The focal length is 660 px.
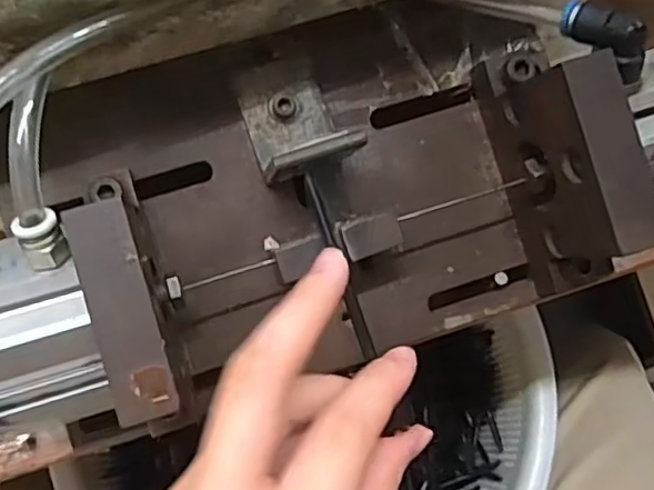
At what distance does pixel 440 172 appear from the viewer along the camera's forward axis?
0.965ft

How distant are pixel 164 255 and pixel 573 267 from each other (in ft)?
0.556

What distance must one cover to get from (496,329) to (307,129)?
1.049 ft

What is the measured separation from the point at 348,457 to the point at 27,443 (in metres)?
0.178

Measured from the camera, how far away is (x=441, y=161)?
295 mm

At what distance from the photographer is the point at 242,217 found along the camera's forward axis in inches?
11.01

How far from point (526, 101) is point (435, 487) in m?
0.330

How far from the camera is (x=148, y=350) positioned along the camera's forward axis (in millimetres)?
204

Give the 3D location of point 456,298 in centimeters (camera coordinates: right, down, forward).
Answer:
(5.7, 2.3, 29.7)

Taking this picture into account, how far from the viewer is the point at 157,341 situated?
0.205 m

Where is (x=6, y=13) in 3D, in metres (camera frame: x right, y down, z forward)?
(-0.100, -0.072, 0.197)

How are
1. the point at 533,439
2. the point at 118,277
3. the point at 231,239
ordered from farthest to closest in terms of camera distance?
1. the point at 533,439
2. the point at 231,239
3. the point at 118,277

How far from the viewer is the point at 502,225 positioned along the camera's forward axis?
301 millimetres

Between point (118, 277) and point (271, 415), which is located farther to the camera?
point (118, 277)

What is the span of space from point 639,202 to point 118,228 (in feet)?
0.578

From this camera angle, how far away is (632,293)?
0.912m

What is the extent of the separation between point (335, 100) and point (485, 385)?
1.036 ft

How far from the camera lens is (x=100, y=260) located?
203mm

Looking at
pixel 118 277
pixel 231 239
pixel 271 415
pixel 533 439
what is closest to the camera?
pixel 271 415

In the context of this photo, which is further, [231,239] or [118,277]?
[231,239]

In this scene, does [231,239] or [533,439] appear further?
[533,439]

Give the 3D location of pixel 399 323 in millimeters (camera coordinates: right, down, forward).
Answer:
(31, 34, 290)

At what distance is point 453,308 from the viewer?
296 millimetres
